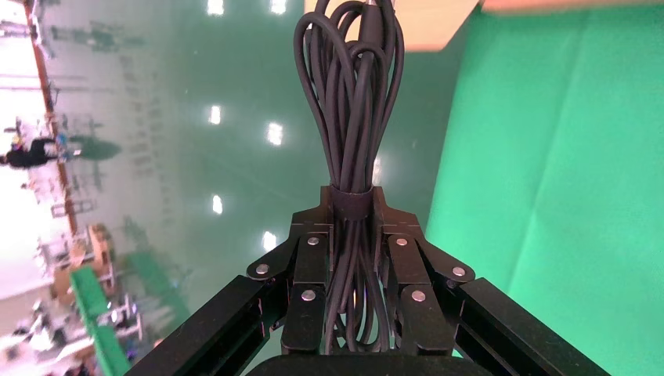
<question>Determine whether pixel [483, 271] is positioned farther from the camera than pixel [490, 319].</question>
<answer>yes</answer>
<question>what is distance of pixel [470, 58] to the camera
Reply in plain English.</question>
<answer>0.381 metres, roughly.</answer>
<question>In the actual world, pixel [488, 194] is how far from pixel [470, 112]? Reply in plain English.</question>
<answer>Roughly 0.099 metres.</answer>
